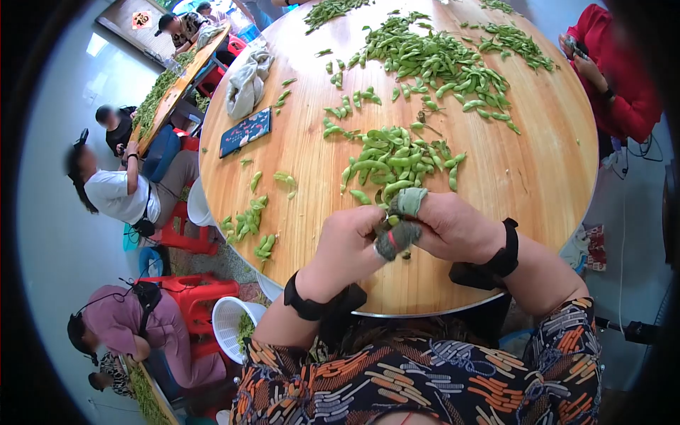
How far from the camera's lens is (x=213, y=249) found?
139.1 centimetres

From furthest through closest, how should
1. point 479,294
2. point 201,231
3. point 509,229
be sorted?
point 201,231 → point 479,294 → point 509,229

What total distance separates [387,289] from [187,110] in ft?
7.96

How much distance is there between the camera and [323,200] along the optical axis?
1.195ft

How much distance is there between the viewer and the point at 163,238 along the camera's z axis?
1066 mm

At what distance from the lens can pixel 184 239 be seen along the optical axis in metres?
1.21

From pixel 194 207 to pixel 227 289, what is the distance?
1.842ft

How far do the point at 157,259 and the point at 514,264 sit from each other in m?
2.41

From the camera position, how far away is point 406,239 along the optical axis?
20.3 centimetres

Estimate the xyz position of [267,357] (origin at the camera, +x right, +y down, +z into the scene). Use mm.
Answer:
(-112, 197, 237)

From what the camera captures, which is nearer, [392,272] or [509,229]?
[509,229]

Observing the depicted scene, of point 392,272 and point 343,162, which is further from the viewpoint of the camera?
point 343,162

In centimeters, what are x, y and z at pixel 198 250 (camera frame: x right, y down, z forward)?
(-114.5, 26.8, 135.1)

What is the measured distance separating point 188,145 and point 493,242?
1.64 meters

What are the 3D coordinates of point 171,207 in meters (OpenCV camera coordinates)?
(-1.105, -0.048, 1.019)

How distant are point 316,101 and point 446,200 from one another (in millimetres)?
348

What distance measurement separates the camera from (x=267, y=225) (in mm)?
389

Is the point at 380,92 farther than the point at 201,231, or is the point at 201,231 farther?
the point at 201,231

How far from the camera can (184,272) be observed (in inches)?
57.65

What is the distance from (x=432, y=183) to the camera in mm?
315

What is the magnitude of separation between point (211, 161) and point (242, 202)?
0.20 meters

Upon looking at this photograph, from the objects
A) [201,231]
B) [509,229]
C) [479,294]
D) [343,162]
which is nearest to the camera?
[509,229]

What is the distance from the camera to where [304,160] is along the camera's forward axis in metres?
0.39
